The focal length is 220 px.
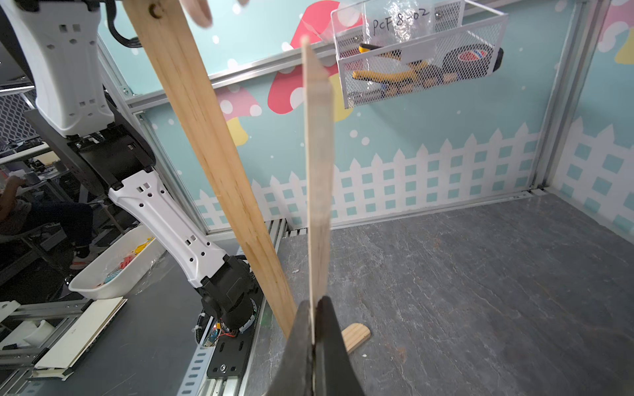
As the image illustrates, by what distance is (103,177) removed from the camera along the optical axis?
1.005 ft

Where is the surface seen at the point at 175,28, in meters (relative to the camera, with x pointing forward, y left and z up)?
(0.142, 0.088, 0.098)

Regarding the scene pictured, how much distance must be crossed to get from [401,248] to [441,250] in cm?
8.2

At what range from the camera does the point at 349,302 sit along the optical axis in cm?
44.4

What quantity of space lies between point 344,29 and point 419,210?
1.540 feet

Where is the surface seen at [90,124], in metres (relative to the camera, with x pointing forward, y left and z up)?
(0.294, 0.294, 0.083)

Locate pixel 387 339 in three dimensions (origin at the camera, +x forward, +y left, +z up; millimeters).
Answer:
(374, -129, -233)

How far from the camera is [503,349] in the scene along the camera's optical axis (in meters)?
0.329

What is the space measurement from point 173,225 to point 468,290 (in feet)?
1.729

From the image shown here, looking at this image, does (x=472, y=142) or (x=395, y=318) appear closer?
(x=395, y=318)

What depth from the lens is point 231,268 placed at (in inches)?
15.82

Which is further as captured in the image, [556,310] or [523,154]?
[523,154]

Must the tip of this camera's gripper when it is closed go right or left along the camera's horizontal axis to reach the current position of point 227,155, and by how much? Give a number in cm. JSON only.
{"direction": "left", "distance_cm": 6.8}

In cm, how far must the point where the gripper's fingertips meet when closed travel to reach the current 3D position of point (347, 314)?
37.7

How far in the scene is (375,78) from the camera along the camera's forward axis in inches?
15.31

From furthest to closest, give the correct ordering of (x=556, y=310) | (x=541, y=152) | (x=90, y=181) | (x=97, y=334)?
(x=541, y=152), (x=97, y=334), (x=556, y=310), (x=90, y=181)

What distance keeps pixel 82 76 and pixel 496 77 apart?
2.428ft

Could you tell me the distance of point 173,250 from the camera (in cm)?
35.6

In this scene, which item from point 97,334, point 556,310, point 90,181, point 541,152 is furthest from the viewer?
point 541,152

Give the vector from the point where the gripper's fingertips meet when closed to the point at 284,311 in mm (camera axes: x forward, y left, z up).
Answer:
(166, 33, -81)

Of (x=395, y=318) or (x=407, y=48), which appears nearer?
(x=407, y=48)

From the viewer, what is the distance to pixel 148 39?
0.449 feet

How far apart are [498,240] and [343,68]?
46.7 cm

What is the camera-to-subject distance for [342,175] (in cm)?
64.4

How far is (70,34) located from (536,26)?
762 millimetres

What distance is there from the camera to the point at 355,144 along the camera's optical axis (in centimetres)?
59.9

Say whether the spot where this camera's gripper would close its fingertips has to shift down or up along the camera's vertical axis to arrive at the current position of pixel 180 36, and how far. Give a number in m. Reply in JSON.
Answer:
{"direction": "up", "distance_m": 0.146}
